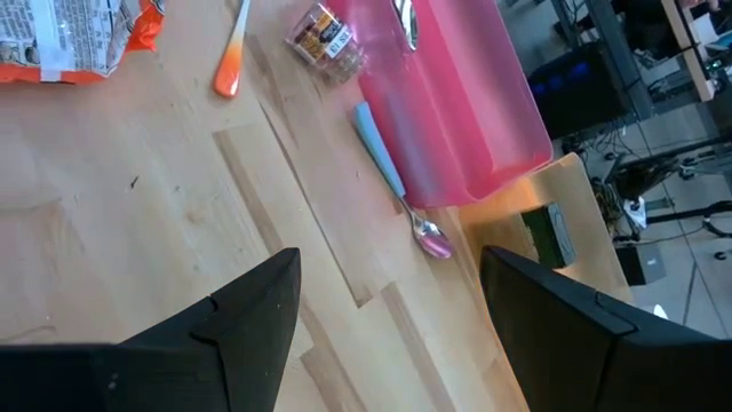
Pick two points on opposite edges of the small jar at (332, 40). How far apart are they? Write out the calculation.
Physical span ≈ 3.9 cm
Opposite edges: (312, 64), (347, 25)
Span in pixels = √((347 - 312)² + (64 - 25)²) = 52 px
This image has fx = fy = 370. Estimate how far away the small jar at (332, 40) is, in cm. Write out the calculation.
Distance = focal length × physical span / span in pixels = 370 × 3.9 / 52 = 27.8 cm
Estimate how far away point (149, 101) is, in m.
0.221
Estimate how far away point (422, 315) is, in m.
0.318
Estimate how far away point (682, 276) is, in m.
3.635
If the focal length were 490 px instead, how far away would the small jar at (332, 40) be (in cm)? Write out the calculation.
Distance = focal length × physical span / span in pixels = 490 × 3.9 / 52 = 36.8 cm
